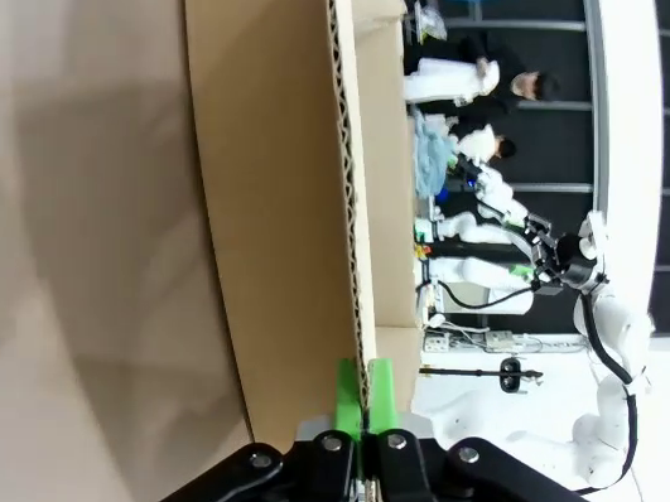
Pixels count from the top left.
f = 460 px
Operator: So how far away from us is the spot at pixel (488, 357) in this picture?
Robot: 518.7 centimetres
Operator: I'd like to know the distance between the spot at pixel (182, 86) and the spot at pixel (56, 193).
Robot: 9.9 centimetres
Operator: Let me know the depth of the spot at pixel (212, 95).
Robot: 21.9 centimetres
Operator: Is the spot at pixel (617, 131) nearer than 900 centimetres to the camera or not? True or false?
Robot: True
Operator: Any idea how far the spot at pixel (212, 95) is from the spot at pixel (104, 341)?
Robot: 13.0 centimetres
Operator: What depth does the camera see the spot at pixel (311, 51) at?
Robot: 19.1 centimetres
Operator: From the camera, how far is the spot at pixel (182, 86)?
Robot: 22.7 centimetres
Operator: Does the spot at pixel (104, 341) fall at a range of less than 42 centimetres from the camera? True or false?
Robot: True
